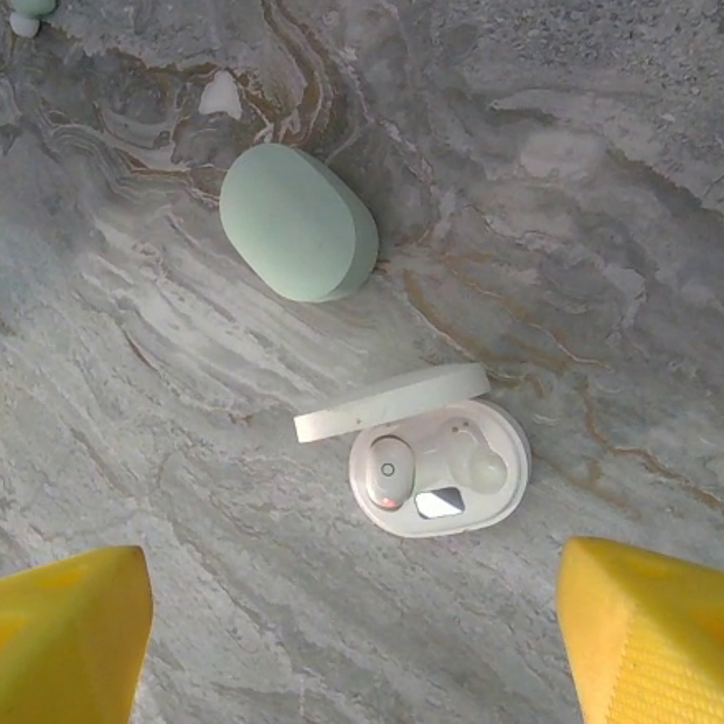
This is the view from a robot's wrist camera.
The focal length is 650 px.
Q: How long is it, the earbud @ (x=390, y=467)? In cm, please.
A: 2.2 centimeters
